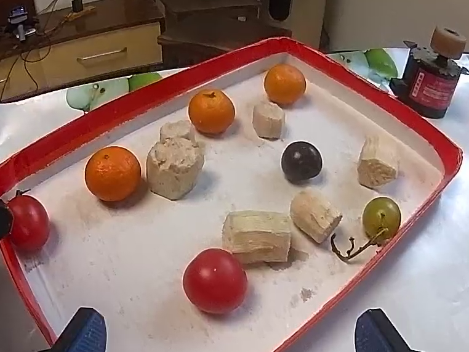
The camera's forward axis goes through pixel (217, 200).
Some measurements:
Operator: Tell me the x, y and z of the pale cylindrical sugarcane chunk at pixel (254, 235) as seen from the camera, in mm, with x forward, y left, z up.
Robot: (201, -14, -13)
